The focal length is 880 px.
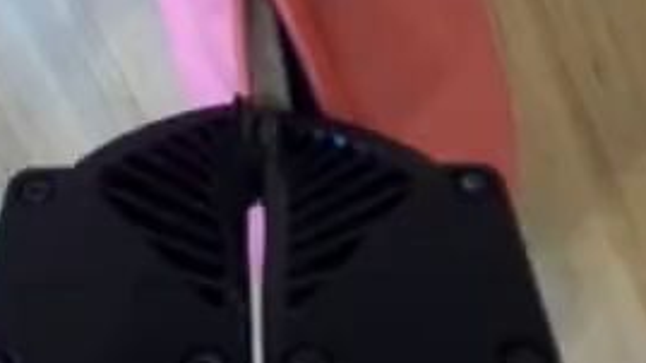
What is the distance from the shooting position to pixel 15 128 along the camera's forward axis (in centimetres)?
31.8

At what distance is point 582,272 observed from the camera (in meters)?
0.330

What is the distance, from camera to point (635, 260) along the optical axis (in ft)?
1.073

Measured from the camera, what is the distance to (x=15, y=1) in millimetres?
295

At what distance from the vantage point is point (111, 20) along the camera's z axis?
297mm

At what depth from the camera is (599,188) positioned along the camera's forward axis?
315mm

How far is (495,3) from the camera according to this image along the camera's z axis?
28.7cm

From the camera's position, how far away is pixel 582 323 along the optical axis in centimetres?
34.0

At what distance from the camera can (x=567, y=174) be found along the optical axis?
313 mm

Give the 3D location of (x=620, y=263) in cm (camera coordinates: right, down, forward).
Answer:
(10.5, 2.8, 32.8)
